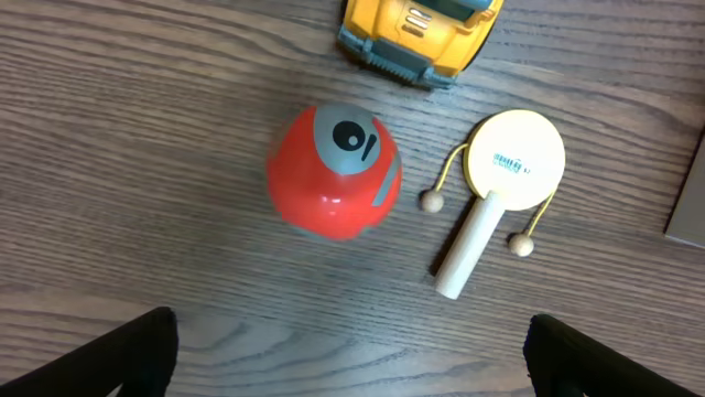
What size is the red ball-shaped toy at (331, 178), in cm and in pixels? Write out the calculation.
Actual size ≈ 5.3 cm
Edge pixels: (306, 230), (366, 110)
Size in pixels = √((366 − 306)² + (230 − 110)²) = 134 px
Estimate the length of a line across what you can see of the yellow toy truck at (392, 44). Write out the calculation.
Actual size ≈ 5.9 cm
Edge pixels: (342, 44), (483, 44)
Size in pixels = 483 − 342 = 141 px
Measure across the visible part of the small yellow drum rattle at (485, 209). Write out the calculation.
Actual size ≈ 9.9 cm
Edge pixels: (435, 284), (547, 120)
Size in pixels = √((547 − 435)² + (284 − 120)²) = 199 px
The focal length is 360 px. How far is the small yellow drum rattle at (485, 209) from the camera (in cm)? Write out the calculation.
Depth = focal length × actual size ÷ size in pixels = 360 × 9.9 ÷ 199 = 17.9 cm
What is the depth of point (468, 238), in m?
0.182
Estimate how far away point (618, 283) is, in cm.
20.3
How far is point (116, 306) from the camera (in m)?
0.198
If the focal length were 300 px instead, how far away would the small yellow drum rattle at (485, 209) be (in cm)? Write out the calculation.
Depth = focal length × actual size ÷ size in pixels = 300 × 9.9 ÷ 199 = 14.9 cm
